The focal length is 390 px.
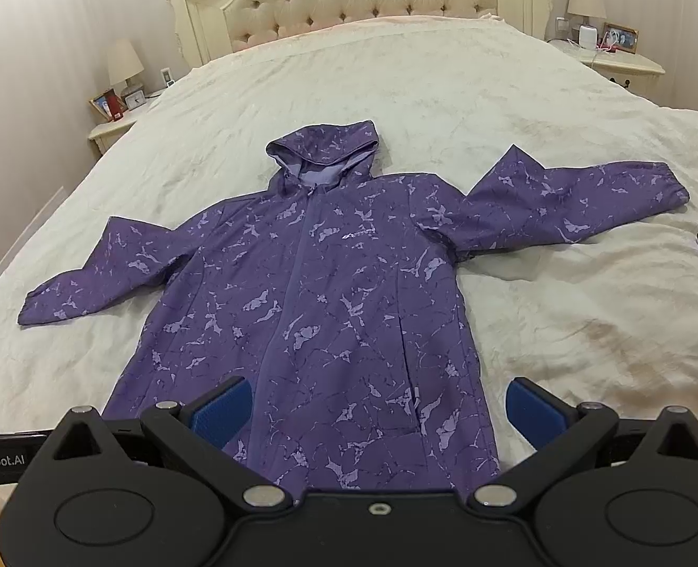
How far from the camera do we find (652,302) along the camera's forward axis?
12.44 inches

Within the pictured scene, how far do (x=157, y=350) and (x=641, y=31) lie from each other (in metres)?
2.12

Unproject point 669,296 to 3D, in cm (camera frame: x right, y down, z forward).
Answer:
(33.7, 1.1, 30.8)

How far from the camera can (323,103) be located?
1.01m

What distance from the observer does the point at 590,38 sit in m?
1.24

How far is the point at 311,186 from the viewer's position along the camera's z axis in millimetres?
679

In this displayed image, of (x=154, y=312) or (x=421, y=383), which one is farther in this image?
(x=154, y=312)

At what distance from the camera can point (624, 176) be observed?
0.43 metres

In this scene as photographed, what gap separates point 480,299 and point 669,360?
0.22 m

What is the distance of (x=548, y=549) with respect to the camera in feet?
0.13

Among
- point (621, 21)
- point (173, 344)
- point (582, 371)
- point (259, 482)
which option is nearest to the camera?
point (259, 482)

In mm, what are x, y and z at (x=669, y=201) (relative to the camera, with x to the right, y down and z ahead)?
(422, -115, 379)

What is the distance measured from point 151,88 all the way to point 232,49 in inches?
23.62

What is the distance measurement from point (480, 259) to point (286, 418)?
0.29 meters

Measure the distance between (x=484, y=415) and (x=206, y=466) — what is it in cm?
29.1

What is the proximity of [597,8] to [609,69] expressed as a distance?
0.32 m

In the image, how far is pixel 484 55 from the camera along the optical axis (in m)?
1.04

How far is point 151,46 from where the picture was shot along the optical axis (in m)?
1.67

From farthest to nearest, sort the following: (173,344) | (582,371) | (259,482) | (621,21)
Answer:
(621,21) → (173,344) → (582,371) → (259,482)

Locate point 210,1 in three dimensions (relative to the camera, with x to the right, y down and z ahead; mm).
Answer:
(-706, -1361, 1436)

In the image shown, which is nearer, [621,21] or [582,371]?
[582,371]

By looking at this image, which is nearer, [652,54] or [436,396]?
[436,396]

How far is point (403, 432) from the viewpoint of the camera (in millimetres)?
325
